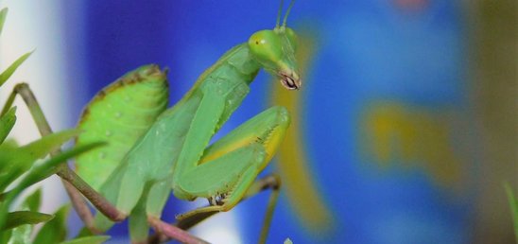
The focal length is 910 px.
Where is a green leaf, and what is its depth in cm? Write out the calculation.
Position in the image: (54, 164)
Endpoints: (18, 185), (101, 142)
Size in the image = sqrt((101 - 18)^2 + (185 - 142)^2) = 93 px
Physical size ≈ 1.8 cm
Depth = focal length * physical size / size in the image = 910 * 1.8 / 93 = 17.6 cm
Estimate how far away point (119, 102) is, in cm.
25.3
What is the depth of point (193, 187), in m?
0.221
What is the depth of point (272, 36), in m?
0.223
